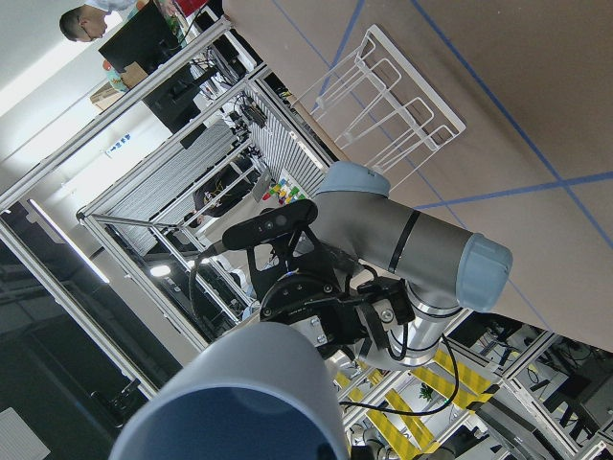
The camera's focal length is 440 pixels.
proximity winner the point at x=473, y=103 vs the point at x=142, y=381 ... point at x=473, y=103
farther target (the point at x=571, y=77, the point at x=296, y=231) ... point at x=571, y=77
the point at x=284, y=327 or the point at x=320, y=37 nearer camera ... point at x=284, y=327
estimated depth of the point at x=2, y=236 (mm) ... 1281
